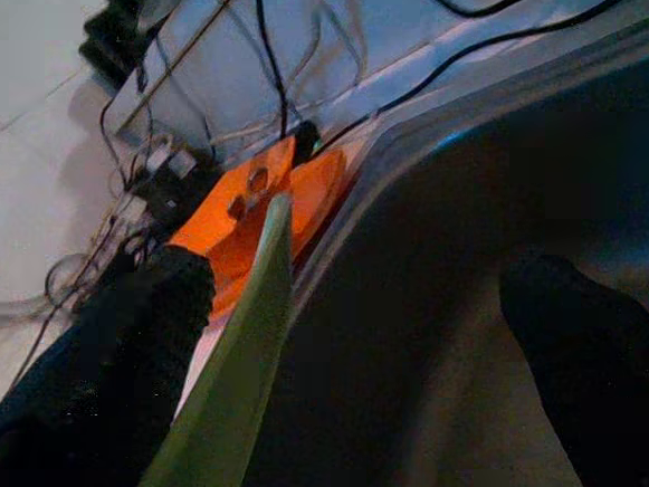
Prompt: How far do you reckon pixel (178,398) is from pixel (244,462)? In cm, please. Answer in JSON.
Response: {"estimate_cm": 2.2}

Prompt: Taking depth into account, what's the distance between pixel (445,140) and pixel (79,390)? In cm, please. Answer in JSON.
Response: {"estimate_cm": 36.6}

Prompt: How far back from pixel (178,398) is pixel (315,66) along the optical axis? In cm, please. Answer in JSON.
Response: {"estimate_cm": 44.8}

Prompt: Find the distance between pixel (339,295) and pixel (315,66). In cm, please. Answer in JSON.
Response: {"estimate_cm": 29.9}

Prompt: What's the range from the camera to pixel (244,462)? In cm, please. Answer in JSON.
Response: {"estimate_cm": 9.1}

Prompt: Which of pixel (339,295) and pixel (10,327) is at the front, depth-wise? Answer in JSON.
Response: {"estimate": "pixel (339,295)"}

Prompt: What depth does the camera see pixel (445,140) at? In cm, please. Answer in JSON.
Response: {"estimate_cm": 38.0}

